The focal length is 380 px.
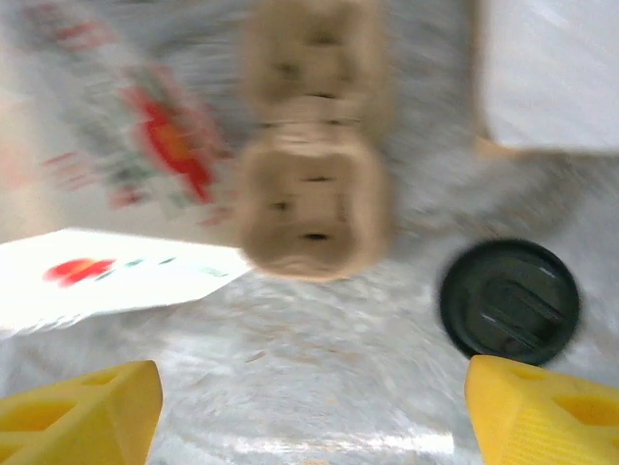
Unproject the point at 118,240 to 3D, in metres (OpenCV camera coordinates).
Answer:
(-0.103, 0.004, 0.205)

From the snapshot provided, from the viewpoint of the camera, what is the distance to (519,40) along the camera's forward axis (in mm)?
322

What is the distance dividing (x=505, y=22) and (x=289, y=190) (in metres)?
0.236

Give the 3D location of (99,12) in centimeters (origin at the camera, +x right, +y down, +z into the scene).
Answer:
(-28.4, -29.8, 51.1)

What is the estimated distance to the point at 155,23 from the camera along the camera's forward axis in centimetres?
48.5

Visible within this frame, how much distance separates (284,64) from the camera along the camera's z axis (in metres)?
0.320

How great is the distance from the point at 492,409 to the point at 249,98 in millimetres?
265

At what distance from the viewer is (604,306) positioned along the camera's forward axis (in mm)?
330

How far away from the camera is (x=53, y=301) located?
0.248m

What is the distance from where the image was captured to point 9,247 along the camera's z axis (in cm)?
16.7

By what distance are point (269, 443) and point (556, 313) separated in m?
0.311

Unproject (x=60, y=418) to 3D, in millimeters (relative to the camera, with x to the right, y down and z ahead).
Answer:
(-46, 34, 70)

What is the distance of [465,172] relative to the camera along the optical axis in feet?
1.212

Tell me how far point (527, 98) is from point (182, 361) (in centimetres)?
43.2

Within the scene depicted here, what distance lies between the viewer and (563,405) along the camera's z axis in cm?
7.0

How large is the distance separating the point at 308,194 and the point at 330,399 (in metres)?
0.216

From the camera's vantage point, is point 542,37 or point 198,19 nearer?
point 542,37

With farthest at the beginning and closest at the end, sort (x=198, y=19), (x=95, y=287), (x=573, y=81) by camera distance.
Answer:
1. (x=198, y=19)
2. (x=573, y=81)
3. (x=95, y=287)

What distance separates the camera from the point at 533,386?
74 mm

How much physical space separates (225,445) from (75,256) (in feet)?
1.014

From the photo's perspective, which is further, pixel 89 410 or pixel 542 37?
pixel 542 37

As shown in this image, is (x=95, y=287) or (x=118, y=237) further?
(x=95, y=287)

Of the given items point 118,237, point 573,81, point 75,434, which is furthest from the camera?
point 573,81
